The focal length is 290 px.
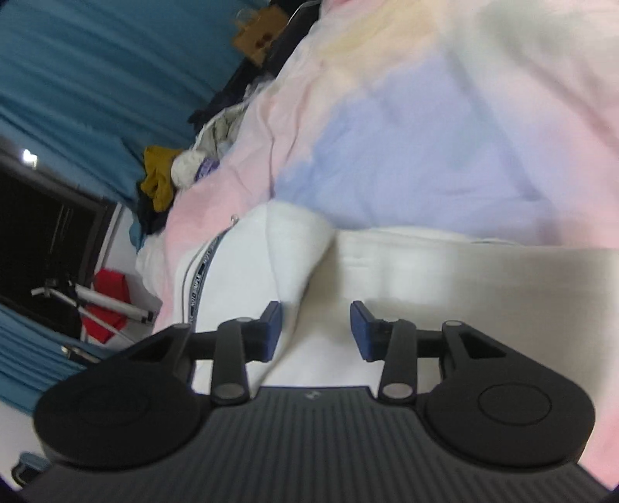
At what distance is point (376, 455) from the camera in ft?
0.133

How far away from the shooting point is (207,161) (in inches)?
36.14

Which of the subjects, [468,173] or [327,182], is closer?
[468,173]

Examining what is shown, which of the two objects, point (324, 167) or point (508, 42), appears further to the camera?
point (324, 167)

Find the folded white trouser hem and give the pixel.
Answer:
[294,248]

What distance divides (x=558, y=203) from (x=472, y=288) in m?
0.070

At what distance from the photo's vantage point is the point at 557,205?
4.48 inches

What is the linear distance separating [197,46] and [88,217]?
3.941ft

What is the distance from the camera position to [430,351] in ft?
0.284

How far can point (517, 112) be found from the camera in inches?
5.63

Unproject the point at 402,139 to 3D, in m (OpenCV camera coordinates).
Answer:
(0.072, -0.085, 0.224)

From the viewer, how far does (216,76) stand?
1.349 metres

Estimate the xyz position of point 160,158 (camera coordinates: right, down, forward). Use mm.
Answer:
(-632, -334, 1015)

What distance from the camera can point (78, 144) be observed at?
1048mm

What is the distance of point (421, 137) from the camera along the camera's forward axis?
211 mm

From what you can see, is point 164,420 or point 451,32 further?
point 451,32

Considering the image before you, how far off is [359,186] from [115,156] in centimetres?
146.4

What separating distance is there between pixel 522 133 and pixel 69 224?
2.022 m
